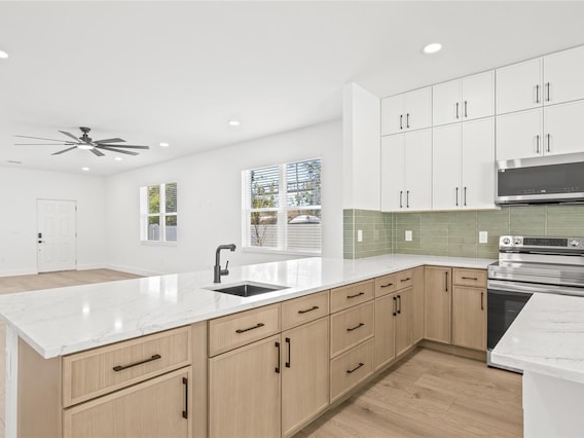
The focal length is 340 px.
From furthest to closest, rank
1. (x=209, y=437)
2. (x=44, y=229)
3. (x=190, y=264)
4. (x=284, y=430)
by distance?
1. (x=44, y=229)
2. (x=190, y=264)
3. (x=284, y=430)
4. (x=209, y=437)

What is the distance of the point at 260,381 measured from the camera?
1708 millimetres

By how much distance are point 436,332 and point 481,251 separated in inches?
38.7

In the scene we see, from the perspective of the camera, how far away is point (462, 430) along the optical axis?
2.06 meters

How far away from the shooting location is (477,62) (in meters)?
3.03

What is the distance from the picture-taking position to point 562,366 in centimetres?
82

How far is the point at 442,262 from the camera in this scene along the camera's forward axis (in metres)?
3.24

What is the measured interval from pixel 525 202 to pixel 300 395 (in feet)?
8.21

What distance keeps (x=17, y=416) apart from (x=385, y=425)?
190 centimetres

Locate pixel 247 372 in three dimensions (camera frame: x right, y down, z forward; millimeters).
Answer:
(-212, 732, 1645)

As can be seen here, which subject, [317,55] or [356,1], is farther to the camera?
[317,55]

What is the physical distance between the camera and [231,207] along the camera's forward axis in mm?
6196

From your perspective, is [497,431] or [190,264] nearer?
[497,431]

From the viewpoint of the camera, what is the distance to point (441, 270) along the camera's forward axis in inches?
126

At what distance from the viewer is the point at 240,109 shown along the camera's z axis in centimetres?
431

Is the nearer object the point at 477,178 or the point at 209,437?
the point at 209,437

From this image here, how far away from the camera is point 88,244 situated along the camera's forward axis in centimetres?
969

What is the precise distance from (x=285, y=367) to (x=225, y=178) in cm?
489

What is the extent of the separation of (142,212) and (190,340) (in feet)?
25.7

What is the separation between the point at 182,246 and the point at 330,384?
18.7 feet

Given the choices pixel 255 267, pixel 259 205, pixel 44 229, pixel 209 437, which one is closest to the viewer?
pixel 209 437

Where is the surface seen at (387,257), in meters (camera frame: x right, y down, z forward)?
(1.04, 0.42, 3.74)

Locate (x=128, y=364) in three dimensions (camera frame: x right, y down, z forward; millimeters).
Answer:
(-577, 513, 1229)
